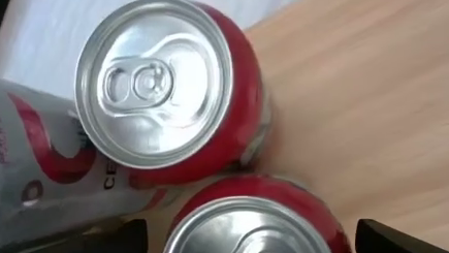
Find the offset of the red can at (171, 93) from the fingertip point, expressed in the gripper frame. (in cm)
left: 2.4 centimetres, up: 4.4 centimetres, forward: 0.6 centimetres
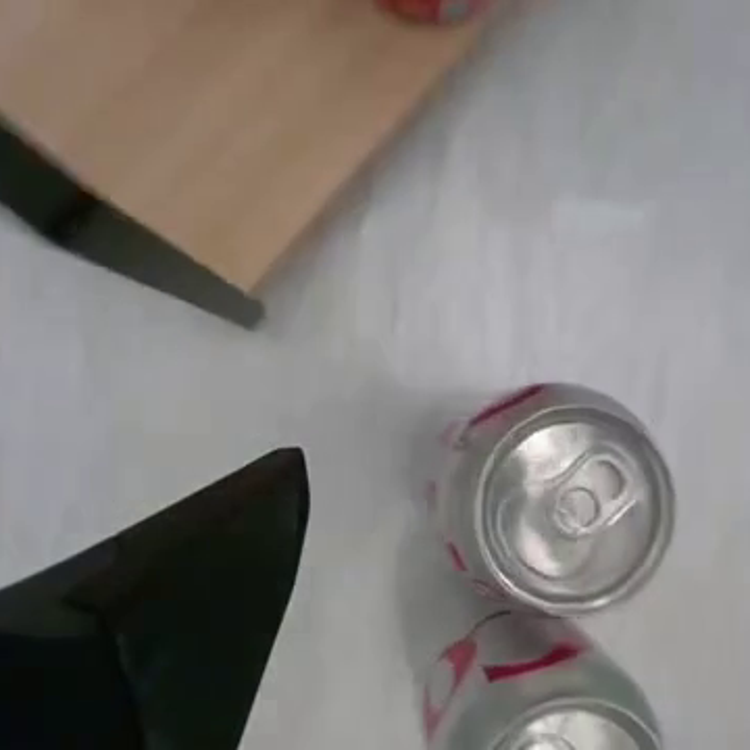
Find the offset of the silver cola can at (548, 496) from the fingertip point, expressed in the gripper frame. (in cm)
right: 1.0 centimetres, down: 3.7 centimetres, forward: 6.0 centimetres
